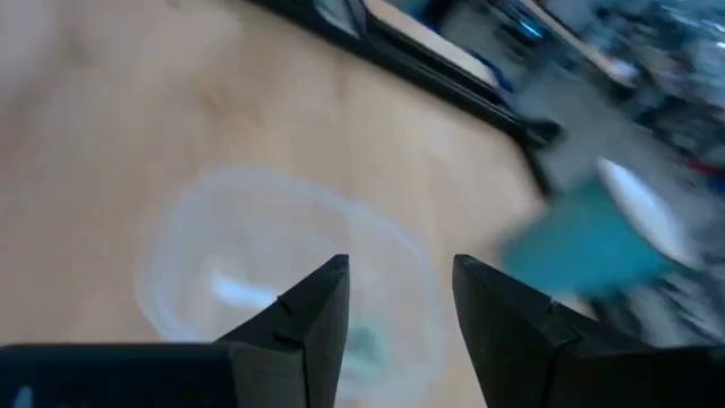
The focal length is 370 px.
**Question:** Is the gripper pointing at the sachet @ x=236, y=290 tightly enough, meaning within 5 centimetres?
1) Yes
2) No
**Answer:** 2

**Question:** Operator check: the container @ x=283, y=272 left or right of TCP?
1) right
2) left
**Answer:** 2

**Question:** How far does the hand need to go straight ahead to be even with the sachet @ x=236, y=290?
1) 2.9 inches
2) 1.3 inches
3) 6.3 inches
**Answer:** 1

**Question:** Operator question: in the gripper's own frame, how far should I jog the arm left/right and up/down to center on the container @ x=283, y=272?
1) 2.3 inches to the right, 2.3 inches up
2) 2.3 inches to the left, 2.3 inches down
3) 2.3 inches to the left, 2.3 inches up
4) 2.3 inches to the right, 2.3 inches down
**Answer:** 2

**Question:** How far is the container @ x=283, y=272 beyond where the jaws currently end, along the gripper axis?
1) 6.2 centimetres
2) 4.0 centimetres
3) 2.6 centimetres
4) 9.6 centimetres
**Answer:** 4

